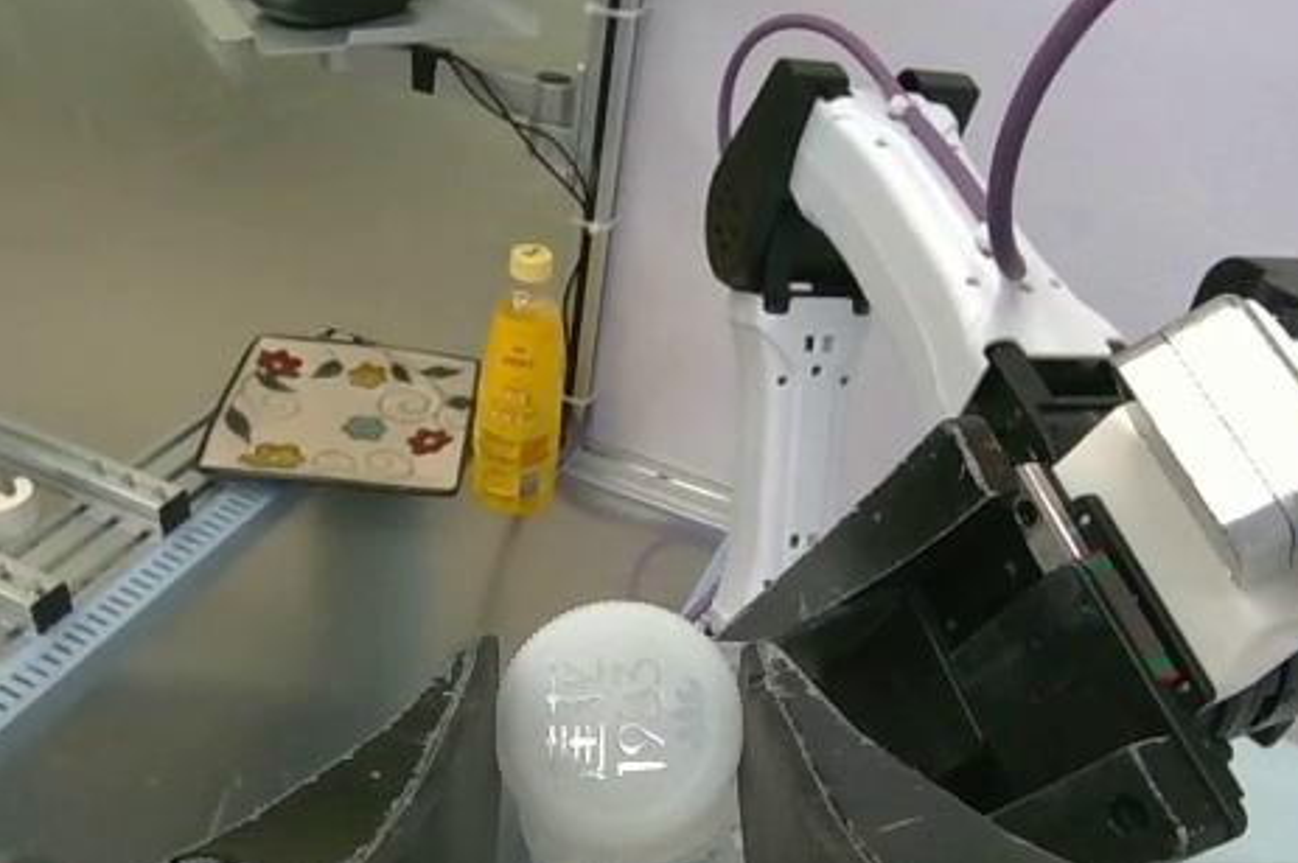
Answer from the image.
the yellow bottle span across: 0.060 m.
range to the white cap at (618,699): 0.145 m.
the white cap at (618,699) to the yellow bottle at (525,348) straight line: 0.703 m.
